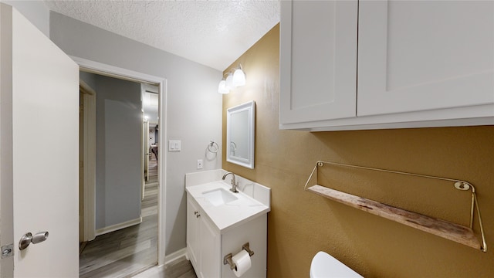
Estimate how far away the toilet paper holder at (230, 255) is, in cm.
100.0
